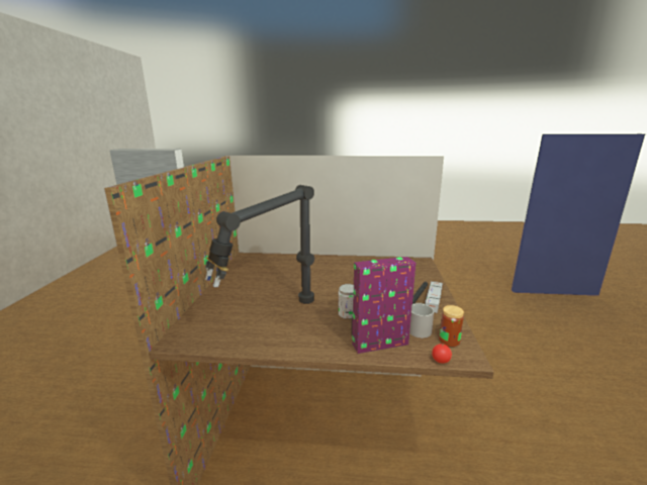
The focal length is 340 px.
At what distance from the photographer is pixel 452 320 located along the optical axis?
1.134 m

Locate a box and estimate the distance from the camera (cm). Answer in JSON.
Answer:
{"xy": [434, 295], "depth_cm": 143.7}

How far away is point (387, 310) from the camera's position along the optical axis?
1115 mm

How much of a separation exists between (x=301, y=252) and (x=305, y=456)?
106.3cm

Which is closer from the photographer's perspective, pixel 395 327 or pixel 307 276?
pixel 395 327

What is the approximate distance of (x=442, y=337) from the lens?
3.863 feet

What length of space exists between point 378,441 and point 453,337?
3.121ft

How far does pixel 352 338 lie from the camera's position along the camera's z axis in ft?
3.883

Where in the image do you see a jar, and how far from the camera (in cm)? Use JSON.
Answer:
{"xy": [451, 325], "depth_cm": 114.1}

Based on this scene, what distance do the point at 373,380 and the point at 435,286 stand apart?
38.44 inches

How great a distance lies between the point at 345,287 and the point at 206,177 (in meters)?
0.821

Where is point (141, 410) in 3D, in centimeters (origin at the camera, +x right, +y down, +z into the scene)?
(-105.1, 97.0, 197.2)

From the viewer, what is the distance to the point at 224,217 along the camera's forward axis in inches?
41.64

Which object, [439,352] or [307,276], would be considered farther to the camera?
[307,276]

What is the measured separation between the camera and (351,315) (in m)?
1.334

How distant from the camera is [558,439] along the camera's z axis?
1.775 m

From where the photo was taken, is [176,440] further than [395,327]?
Yes

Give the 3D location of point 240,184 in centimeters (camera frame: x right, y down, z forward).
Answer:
(-46.5, -32.4, 190.7)

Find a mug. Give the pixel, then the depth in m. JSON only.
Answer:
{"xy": [422, 322], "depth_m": 1.204}

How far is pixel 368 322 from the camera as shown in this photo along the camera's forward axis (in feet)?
3.645
